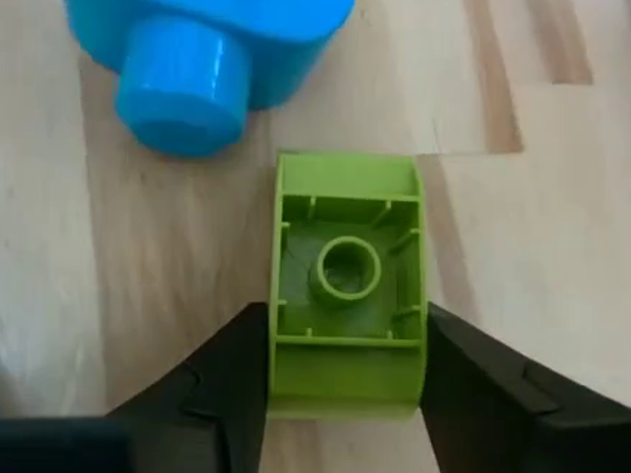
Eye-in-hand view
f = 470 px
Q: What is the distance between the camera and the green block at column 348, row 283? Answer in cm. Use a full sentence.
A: From the lens, the green block at column 348, row 283 is about 10.4cm away.
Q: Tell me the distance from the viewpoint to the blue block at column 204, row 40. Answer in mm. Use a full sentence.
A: The camera is separated from the blue block at column 204, row 40 by 90mm.
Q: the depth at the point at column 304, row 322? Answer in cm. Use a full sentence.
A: Measured from the camera, the point at column 304, row 322 is 10.0cm away.
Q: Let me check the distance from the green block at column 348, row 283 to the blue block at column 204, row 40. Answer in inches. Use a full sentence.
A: Measured in 3D, the distance from the green block at column 348, row 283 to the blue block at column 204, row 40 is 2.3in.
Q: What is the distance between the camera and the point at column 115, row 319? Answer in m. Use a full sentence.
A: The distance from the camera to the point at column 115, row 319 is 0.101m.
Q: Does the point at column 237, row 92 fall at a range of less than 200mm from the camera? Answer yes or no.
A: Yes
